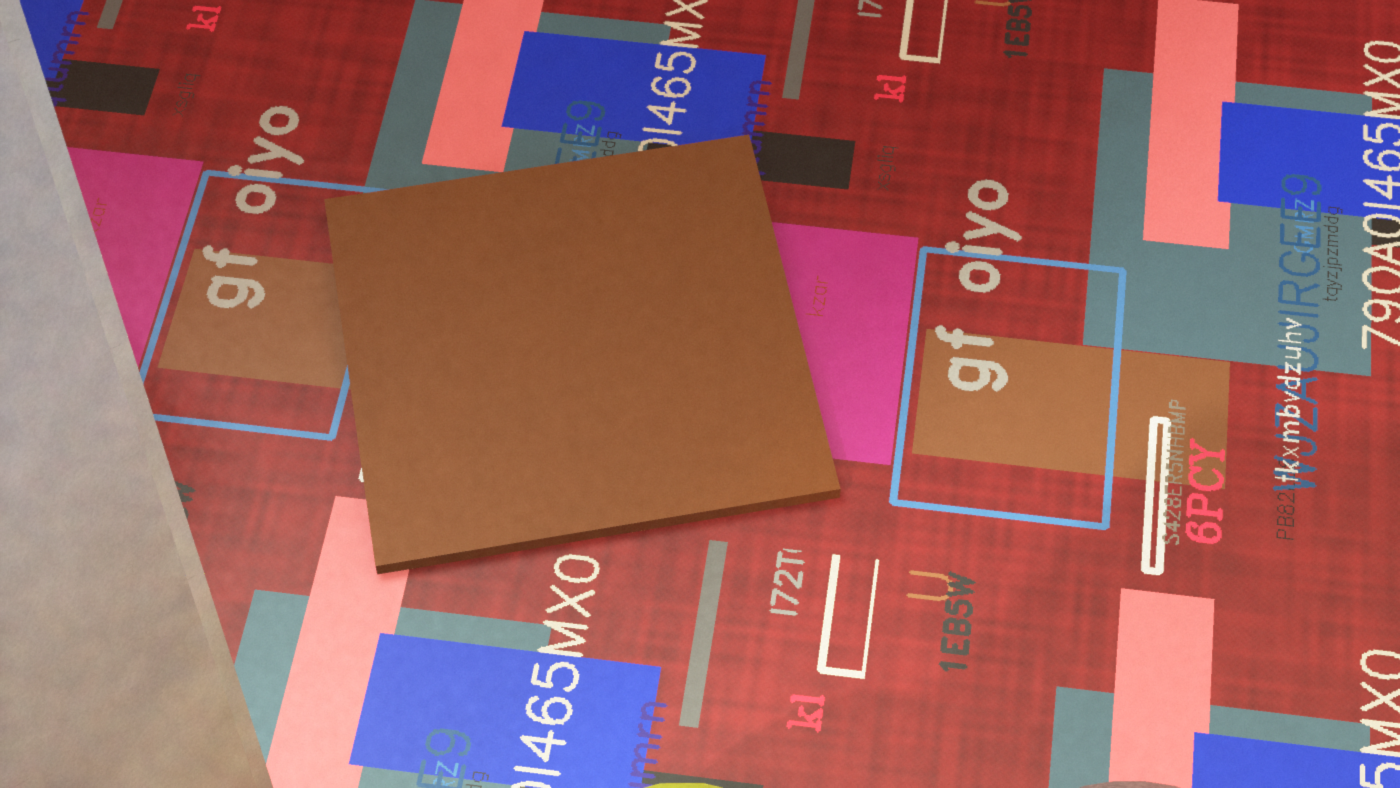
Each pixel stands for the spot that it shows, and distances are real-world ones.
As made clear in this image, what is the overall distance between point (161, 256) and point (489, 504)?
4.25 inches

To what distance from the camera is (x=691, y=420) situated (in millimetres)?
598

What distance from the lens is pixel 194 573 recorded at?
0.47m

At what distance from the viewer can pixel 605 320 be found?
0.61 m

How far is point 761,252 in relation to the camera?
2.050 ft

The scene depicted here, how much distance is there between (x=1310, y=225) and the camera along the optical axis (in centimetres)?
63.2

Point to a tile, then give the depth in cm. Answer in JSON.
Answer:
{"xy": [573, 354], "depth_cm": 60.9}

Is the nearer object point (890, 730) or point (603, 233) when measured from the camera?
point (890, 730)

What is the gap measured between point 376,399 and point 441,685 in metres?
0.07

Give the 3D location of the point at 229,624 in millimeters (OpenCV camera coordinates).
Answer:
(-101, 49, 575)

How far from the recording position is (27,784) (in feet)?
1.47

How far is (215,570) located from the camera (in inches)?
22.92

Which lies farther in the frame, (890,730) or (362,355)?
(362,355)

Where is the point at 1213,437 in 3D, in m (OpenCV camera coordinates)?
(0.115, 0.010, 0.599)

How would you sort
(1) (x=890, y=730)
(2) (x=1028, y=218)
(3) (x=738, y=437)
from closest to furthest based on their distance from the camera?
(1) (x=890, y=730) < (3) (x=738, y=437) < (2) (x=1028, y=218)

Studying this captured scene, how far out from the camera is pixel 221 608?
57.7 centimetres

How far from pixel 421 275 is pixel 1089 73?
17.3 cm

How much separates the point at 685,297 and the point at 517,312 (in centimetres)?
3.9
